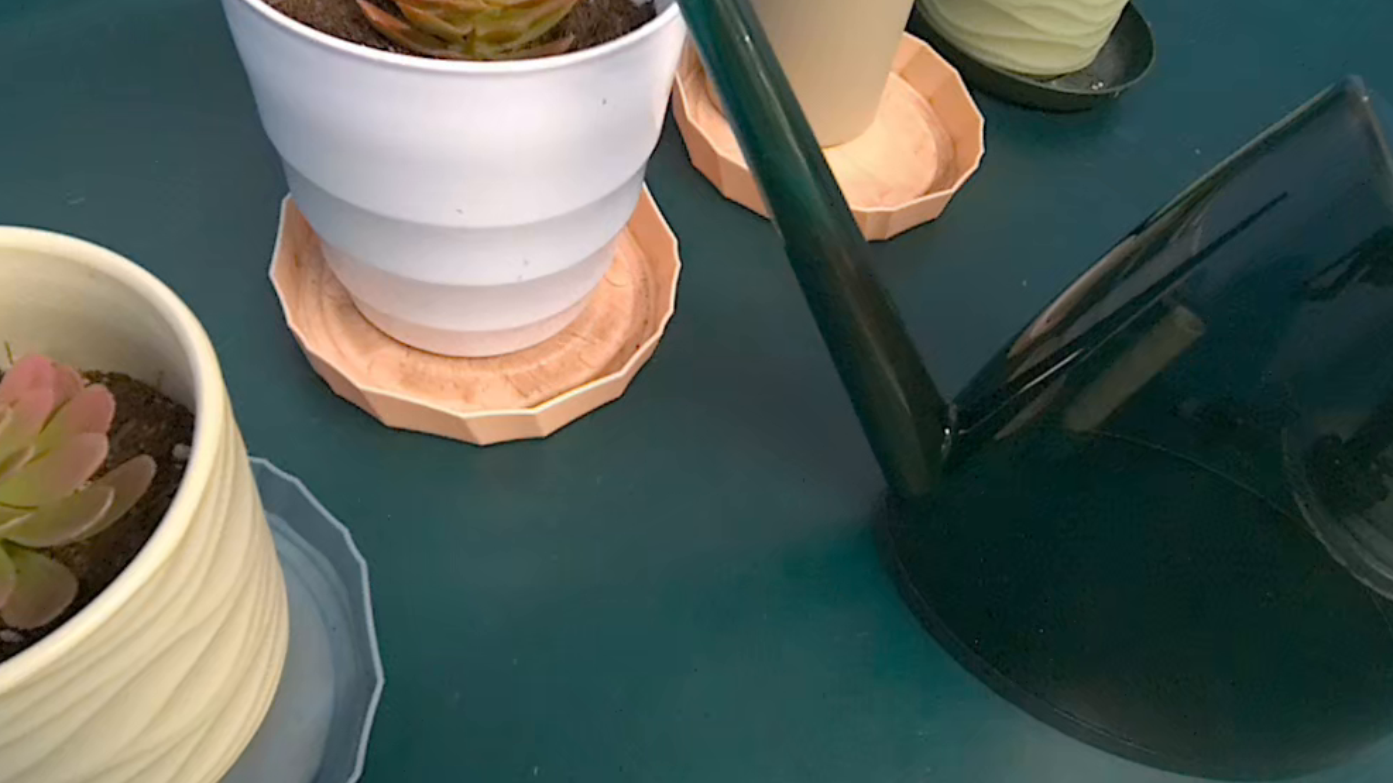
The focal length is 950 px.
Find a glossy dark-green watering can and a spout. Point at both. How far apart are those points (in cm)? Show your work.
Glossy dark-green watering can: pixel (1280, 494), depth ≈ 19.6 cm
Spout: pixel (867, 342), depth ≈ 23.5 cm
Difference across the image ≈ 8.3 cm
Depth difference = 23.5 − 19.6 = 3.9 cm
Total distance = √(difference across the image² + depth difference²) = √(8.3² + 3.9²) = 9.2 cm
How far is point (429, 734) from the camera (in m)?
0.250
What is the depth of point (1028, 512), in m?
0.240
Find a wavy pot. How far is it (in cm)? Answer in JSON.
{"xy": [2, 782], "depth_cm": 16.7}
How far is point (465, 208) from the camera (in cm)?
24.8
